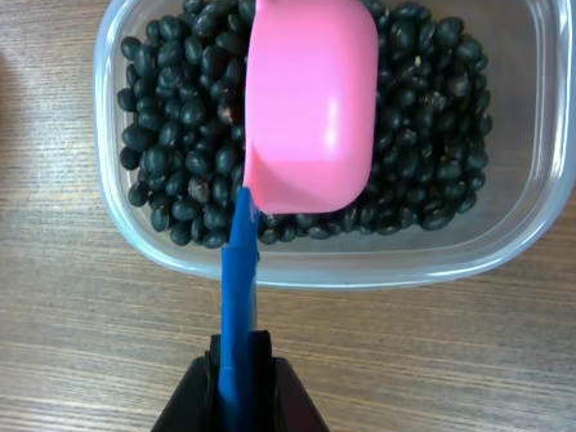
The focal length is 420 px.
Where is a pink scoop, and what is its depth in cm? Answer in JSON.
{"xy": [315, 39], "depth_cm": 12.0}
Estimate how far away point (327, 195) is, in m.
0.131
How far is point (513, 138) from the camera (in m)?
0.190
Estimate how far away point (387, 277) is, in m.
0.143
